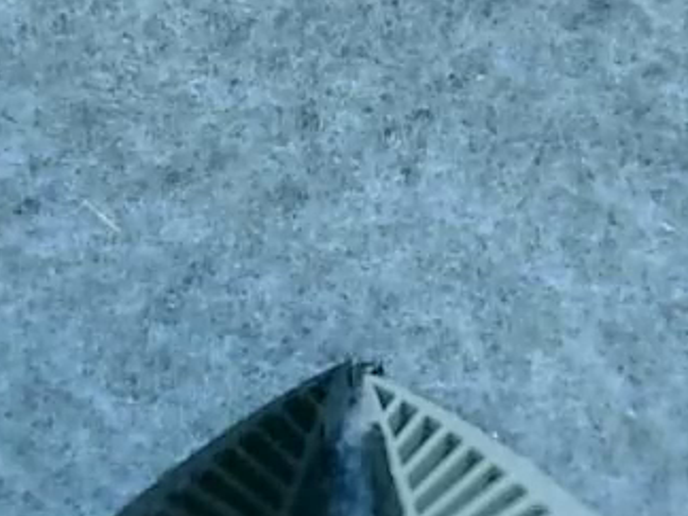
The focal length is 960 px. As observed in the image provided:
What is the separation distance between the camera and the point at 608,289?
0.127 m

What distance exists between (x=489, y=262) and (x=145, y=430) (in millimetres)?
53

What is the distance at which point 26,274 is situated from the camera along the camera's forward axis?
138 millimetres

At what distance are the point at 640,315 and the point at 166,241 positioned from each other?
0.216 ft

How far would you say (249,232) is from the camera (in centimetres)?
13.4

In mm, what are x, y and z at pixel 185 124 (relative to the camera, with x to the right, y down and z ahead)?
(-22, -19, 136)

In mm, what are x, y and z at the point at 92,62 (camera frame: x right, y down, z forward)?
(-36, -28, 138)

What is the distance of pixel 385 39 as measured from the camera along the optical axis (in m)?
0.133

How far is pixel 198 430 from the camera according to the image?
0.441ft

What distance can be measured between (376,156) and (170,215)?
3.0 centimetres

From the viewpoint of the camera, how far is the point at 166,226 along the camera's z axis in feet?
0.446

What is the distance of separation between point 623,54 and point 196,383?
74 millimetres

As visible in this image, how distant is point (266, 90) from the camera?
0.135 metres

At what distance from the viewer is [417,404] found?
4.55 inches

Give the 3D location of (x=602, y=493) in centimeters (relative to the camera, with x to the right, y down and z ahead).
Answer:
(3.4, 3.1, 12.5)

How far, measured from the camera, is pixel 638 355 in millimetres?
126
